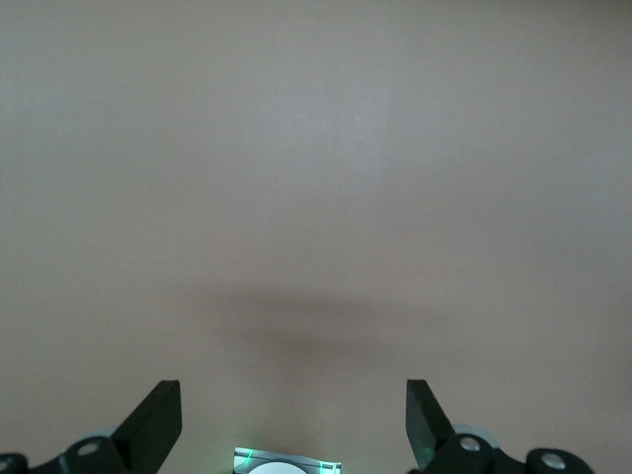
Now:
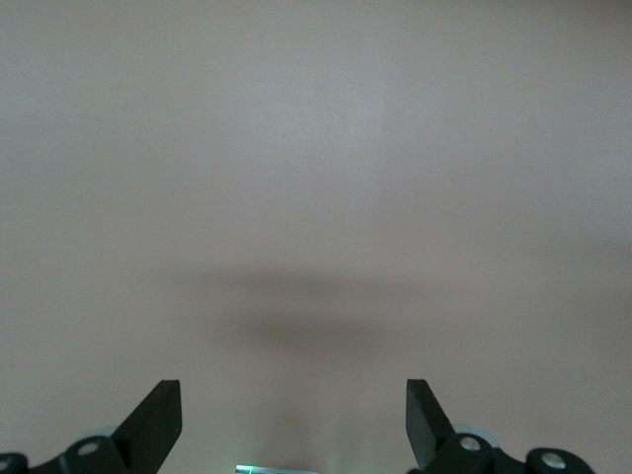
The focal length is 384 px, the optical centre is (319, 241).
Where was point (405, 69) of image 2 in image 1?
[411, 64]
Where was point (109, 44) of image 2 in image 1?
[130, 35]
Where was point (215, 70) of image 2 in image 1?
[229, 61]
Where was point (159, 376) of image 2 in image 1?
[163, 357]
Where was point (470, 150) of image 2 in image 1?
[473, 144]
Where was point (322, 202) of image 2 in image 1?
[327, 191]
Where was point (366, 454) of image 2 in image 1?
[364, 444]
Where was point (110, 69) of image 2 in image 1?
[130, 59]
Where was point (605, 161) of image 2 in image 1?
[607, 158]
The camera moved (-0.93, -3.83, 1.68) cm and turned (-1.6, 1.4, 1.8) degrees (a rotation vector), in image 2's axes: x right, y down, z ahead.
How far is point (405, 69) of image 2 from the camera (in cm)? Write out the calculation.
In image 1: (411, 64)
Lens distortion: small
Without the rotation = (411, 64) rotated by (1.6, -1.4, -1.8) degrees = (397, 49)
Shift in y = 49 - 69 = -20 px
Pixels from centre = 49 - 241 = -192 px
Depth = (focal length × move down - pixels from centre × move ahead) / shift = (384 × (-3.83) - (-192) × 1.68) / (-20) = (-1470.72 - (-322.56)) / (-20) = -1148.16 / (-20) = 57.4 cm
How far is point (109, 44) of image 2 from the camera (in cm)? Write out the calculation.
In image 1: (130, 35)
Lens distortion: small
Without the rotation = (130, 35) rotated by (1.6, -1.4, -1.8) degrees = (108, 25)
Shift in y = 25 - 44 = -19 px
Pixels from centre = 25 - 241 = -216 px
Depth = (focal length × move down - pixels from centre × move ahead) / shift = (384 × (-3.83) - (-216) × 1.68) / (-19) = (-1470.72 - (-362.88)) / (-19) = -1107.84 / (-19) = 58.3 cm
